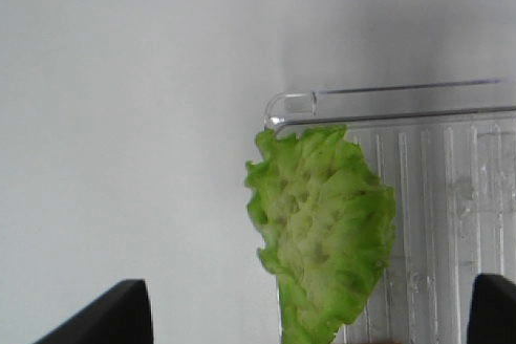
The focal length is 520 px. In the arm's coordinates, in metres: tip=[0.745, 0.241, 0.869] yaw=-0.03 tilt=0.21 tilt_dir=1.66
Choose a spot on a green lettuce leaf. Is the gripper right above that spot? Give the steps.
Green lettuce leaf: pixel (321, 210)
Going straight down, the gripper lands at: (309, 212)
Error right in the image ≈ 0.005 m
Error up in the image ≈ -0.001 m
Image right, in the arm's axes = (cos(yaw), sin(yaw)) = (cos(-0.03), sin(-0.03)) = (1.000, -0.030)
Image up, in the arm's axes = (-sin(yaw), cos(yaw)) = (0.030, 1.000)
Move = error right × image right + error up × image up = 0.005 × (1.000, -0.030) + (-0.001) × (0.030, 1.000) = (0.005, -0.001) m
New position = tip + move = (0.745, 0.241) + (0.005, -0.001) = (0.750, 0.240) m
Length of the move = √(0.005² + (-0.001)²) = 0.005 m
Lined up (within 0.02 m)? 0.005 < 0.02, so yes
